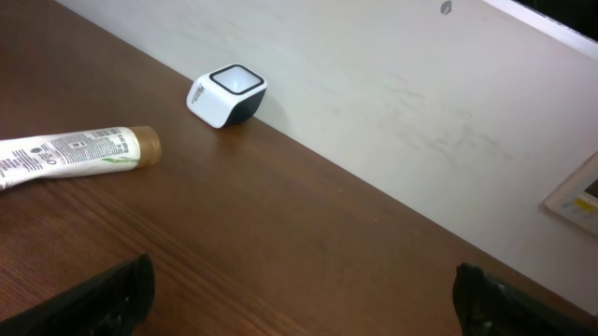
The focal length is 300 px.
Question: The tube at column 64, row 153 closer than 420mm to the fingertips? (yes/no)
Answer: yes

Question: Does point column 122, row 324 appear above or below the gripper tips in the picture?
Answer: below

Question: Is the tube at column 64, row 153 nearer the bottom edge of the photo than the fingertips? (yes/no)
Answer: no

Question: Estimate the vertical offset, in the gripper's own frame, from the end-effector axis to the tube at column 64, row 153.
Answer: down: 32mm

